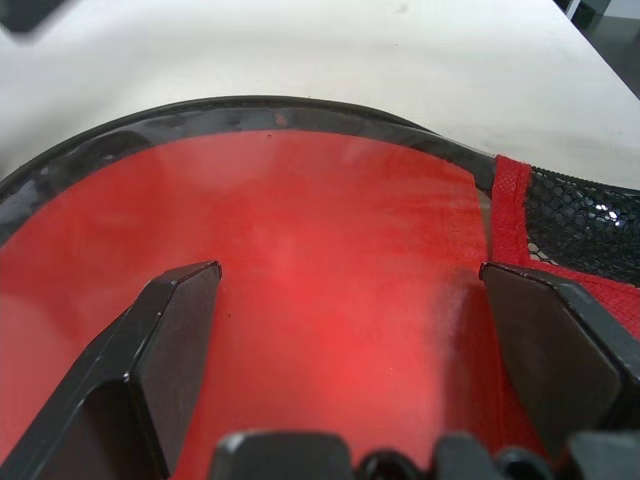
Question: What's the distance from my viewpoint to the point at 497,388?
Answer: 0.09 metres

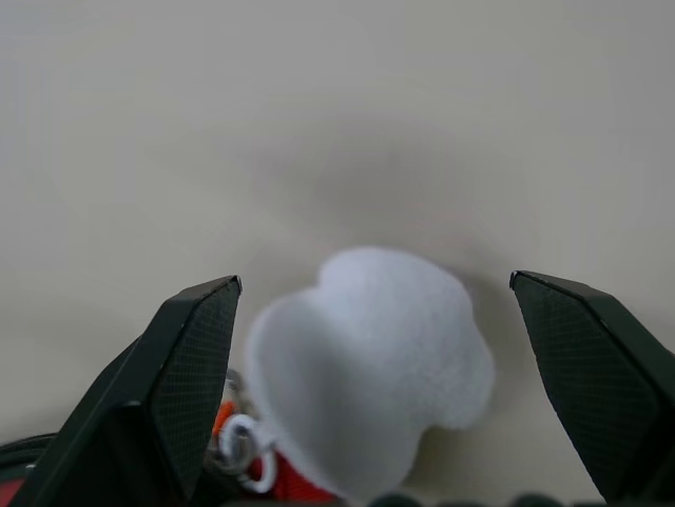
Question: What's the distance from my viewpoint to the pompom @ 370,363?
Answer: 0.11 metres

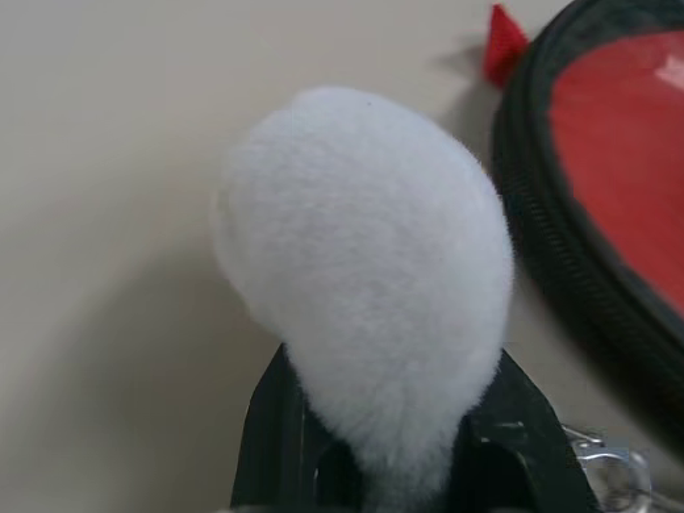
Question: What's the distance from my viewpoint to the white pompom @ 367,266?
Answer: 0.06 metres

